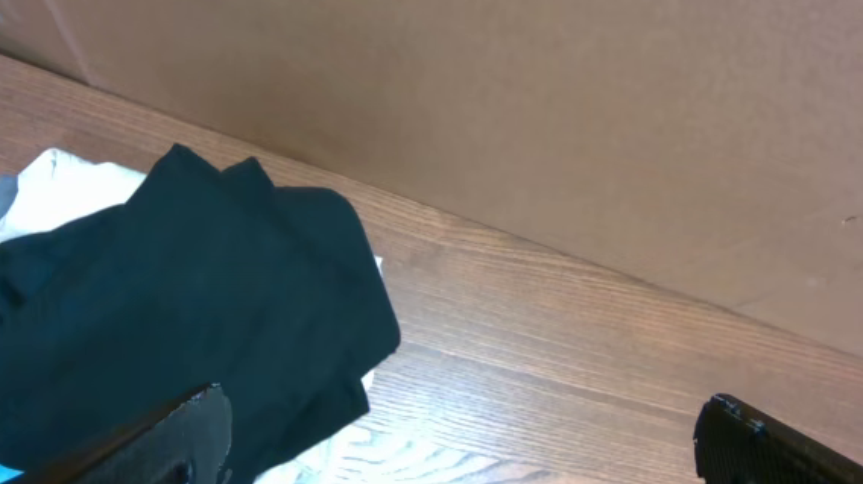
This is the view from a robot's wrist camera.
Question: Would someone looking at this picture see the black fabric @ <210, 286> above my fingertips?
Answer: Yes.

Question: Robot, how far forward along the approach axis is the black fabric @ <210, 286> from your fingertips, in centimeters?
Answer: 17.2 cm.

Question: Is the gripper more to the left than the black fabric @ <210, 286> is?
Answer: No.

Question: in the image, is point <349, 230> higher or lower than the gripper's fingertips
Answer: Higher.

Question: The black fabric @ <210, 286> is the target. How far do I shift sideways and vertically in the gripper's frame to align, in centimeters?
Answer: 14.9 cm left / 7.9 cm down.

